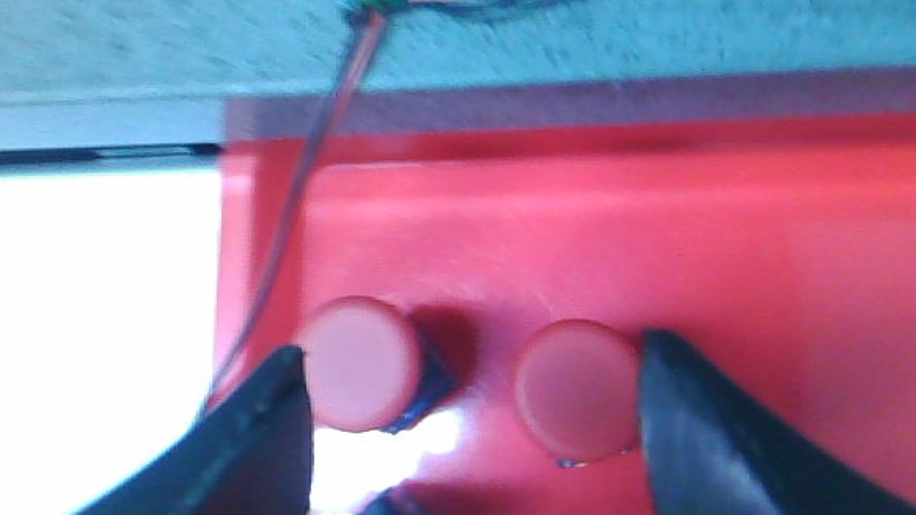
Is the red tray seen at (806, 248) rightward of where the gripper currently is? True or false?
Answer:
true
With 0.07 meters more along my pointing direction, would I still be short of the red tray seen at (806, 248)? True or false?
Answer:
true
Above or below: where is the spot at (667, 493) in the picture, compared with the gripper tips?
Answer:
below
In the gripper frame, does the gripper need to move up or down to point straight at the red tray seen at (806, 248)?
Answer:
down
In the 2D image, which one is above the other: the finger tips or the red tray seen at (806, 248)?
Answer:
the red tray seen at (806, 248)
